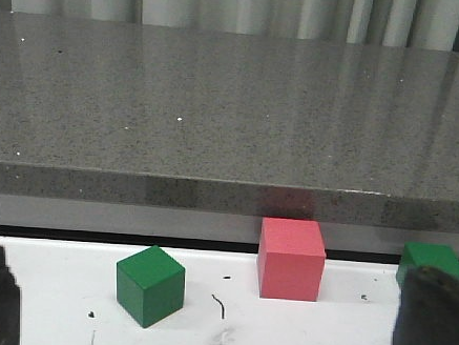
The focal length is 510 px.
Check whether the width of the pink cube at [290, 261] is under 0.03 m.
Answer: No.
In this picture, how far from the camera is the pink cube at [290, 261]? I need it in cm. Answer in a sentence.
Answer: In camera coordinates, the pink cube at [290, 261] has a depth of 50.5 cm.
